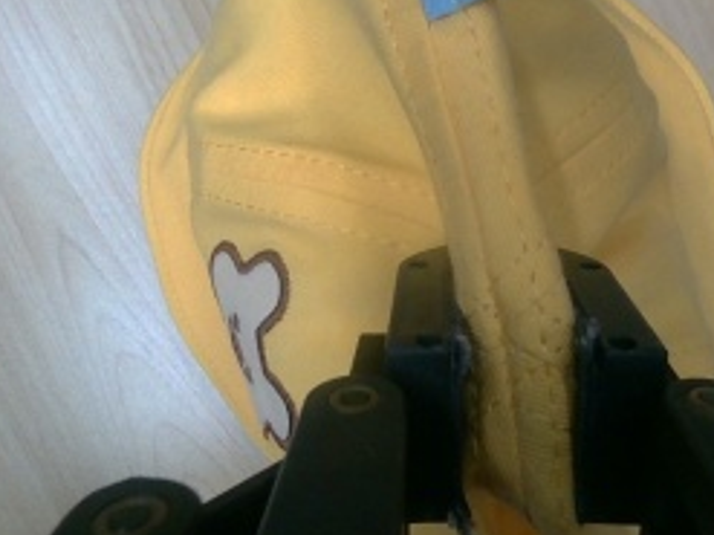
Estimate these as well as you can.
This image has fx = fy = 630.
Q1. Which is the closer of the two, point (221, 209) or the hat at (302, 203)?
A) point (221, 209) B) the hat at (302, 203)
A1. B

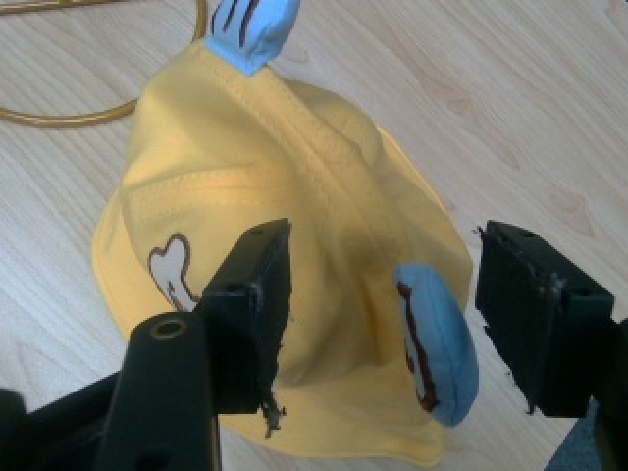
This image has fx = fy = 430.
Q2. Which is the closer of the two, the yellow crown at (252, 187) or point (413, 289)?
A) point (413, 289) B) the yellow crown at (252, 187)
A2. A

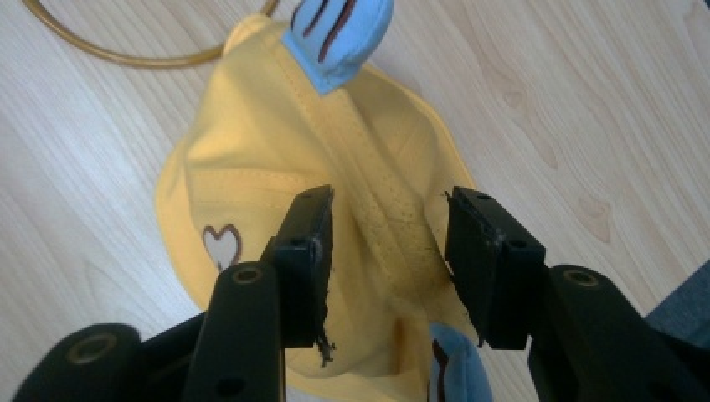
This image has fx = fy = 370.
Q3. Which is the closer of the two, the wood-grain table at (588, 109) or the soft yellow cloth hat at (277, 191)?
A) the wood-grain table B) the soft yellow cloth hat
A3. B

